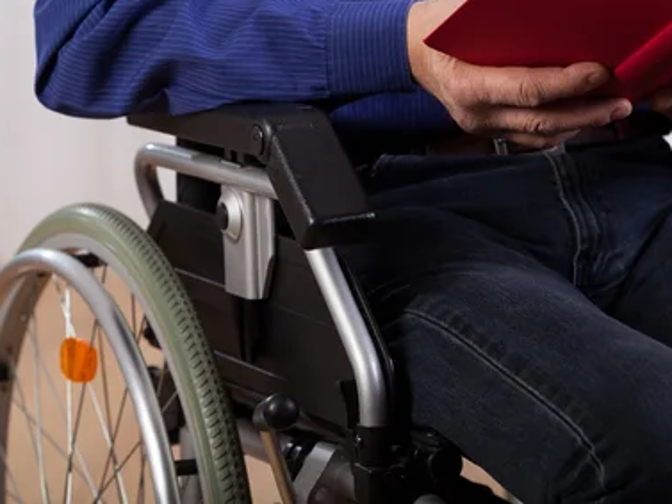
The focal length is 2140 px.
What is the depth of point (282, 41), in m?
1.533
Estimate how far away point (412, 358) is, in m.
1.440
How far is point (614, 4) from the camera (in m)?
1.346
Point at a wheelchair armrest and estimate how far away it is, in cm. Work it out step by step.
Pixel: (286, 162)
Edge pixels: (131, 116), (371, 219)
Span in the image = √((371 - 131)² + (219 - 116)²) = 261 px
Actual span ≈ 17.4 cm
Distance from the camera = focal length · actual span / span in the image = 2140 · 17.4 / 261 = 142.7 cm
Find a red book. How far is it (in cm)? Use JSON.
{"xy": [640, 2], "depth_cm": 134.1}
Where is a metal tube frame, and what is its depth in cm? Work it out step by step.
Pixel: (316, 260)
Edge pixels: (155, 143), (387, 421)
Span in the image = √((387 - 155)² + (421 - 143)²) = 362 px
Actual span ≈ 23.9 cm
Distance from the camera = focal length · actual span / span in the image = 2140 · 23.9 / 362 = 141.3 cm
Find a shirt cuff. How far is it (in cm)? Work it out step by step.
Pixel: (368, 48)
Edge pixels: (359, 95), (380, 0)
Span in the image = √((380 - 359)² + (95 - 0)²) = 97 px
Actual span ≈ 6.9 cm
Distance from the camera = focal length · actual span / span in the image = 2140 · 6.9 / 97 = 152.2 cm
